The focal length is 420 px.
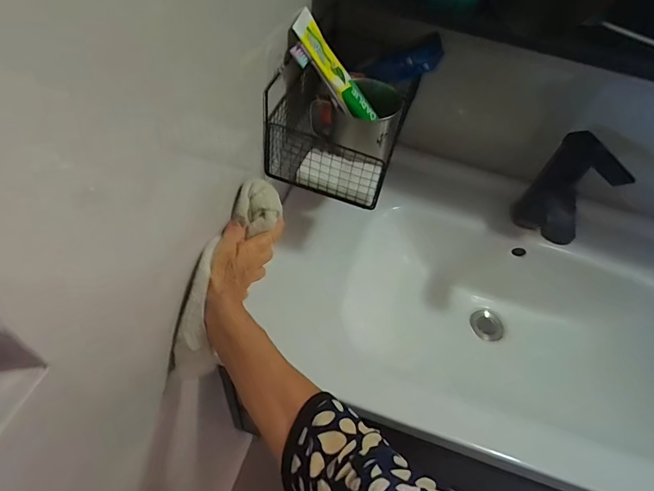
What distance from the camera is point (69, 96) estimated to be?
612 millimetres

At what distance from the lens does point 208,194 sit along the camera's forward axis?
47.6 cm

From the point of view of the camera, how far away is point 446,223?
76.3 centimetres

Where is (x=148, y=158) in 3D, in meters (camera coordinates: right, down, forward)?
(-0.285, -0.139, 0.664)

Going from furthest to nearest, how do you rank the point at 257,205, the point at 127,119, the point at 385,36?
the point at 127,119
the point at 385,36
the point at 257,205

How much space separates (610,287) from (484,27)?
0.556 meters

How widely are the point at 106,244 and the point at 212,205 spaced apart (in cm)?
26.7

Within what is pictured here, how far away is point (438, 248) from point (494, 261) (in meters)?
0.100

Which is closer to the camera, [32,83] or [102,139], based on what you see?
[32,83]

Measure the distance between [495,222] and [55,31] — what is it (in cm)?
72.5

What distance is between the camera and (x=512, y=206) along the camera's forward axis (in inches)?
27.92

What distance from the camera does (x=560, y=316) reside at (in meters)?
0.738

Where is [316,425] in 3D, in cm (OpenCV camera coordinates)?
(-0.8, 14.7, 34.1)

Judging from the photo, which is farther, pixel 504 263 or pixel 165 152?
pixel 504 263

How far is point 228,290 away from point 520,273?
1.770ft

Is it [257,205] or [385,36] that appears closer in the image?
[257,205]

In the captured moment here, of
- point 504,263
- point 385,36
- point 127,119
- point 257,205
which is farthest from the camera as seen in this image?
point 504,263

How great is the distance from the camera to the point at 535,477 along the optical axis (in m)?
0.492

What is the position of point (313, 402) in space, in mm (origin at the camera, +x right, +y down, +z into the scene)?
(-11, 135, 358)

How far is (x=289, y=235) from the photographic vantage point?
67.3cm

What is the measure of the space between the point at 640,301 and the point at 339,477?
0.618 m

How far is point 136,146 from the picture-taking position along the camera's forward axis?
0.656m

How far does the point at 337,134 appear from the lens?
55.6cm
